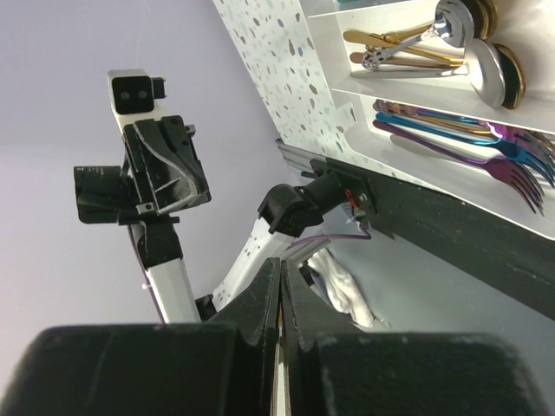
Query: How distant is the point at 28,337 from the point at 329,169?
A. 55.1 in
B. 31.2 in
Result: B.
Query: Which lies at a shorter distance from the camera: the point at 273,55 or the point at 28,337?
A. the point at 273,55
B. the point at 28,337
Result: A.
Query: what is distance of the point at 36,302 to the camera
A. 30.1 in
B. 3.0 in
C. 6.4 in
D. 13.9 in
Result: A.
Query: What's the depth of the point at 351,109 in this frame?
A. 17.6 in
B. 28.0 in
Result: A.
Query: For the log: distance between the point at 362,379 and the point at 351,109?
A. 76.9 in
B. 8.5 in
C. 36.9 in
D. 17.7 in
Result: D.
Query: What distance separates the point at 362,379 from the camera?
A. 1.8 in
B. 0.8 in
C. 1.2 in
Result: C.
